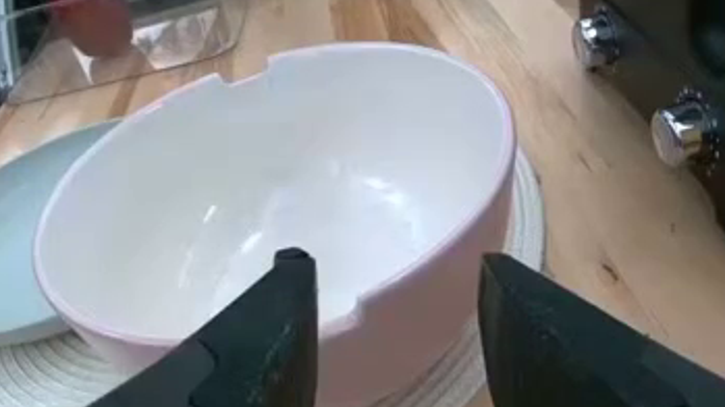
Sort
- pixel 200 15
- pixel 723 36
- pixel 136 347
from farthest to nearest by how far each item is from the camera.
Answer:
pixel 200 15 → pixel 723 36 → pixel 136 347

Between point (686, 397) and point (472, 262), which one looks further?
point (472, 262)

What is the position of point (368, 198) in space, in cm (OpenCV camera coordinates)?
(0.3, -0.3, 34.3)

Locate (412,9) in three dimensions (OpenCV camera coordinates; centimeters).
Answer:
(4.3, -16.7, 58.8)

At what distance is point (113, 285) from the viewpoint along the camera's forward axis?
27.8 cm

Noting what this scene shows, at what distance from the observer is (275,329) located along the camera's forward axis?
7.9 centimetres

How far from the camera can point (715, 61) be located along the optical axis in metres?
0.283

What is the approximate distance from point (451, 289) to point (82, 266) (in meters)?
0.148

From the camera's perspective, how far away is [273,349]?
0.241ft

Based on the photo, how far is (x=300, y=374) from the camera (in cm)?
8.7

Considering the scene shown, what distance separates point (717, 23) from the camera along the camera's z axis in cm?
28.1

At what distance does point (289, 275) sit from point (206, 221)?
244mm

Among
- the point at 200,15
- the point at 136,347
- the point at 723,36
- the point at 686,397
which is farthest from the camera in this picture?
the point at 200,15

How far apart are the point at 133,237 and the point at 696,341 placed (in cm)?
23.5

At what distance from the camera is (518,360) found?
0.298 ft

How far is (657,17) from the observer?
325mm

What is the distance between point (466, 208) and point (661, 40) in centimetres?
12.8

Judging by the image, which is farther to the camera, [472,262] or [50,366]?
[50,366]

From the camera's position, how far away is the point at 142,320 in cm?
28.0

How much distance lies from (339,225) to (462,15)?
0.286 m

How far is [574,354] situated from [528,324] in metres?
0.012

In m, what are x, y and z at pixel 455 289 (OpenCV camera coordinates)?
(0.029, 0.026, 0.215)
